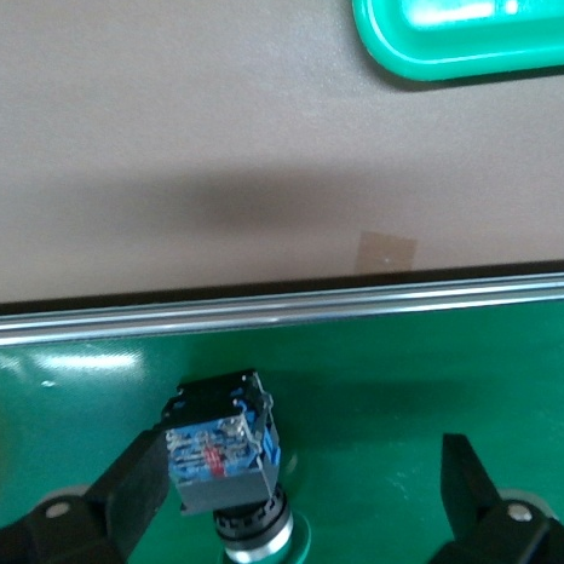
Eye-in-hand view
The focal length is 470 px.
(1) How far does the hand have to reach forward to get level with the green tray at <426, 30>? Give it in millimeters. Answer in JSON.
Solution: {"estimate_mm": 59}
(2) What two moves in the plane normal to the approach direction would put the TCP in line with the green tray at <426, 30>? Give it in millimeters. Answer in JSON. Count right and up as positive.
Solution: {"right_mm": 50, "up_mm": 161}
